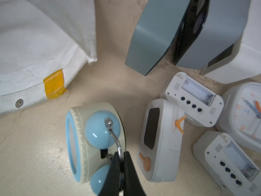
How much distance separates the camera from the surface at x=22, y=182? 16.8 cm
Who is nearer to the camera, the surface at x=154, y=168 or the surface at x=9, y=143? the surface at x=154, y=168
Please tell me the depth of the surface at x=227, y=106 as seen from the camera. 19.0 cm
Say how far the surface at x=22, y=182 is from the surface at x=197, y=111. 30.4 cm
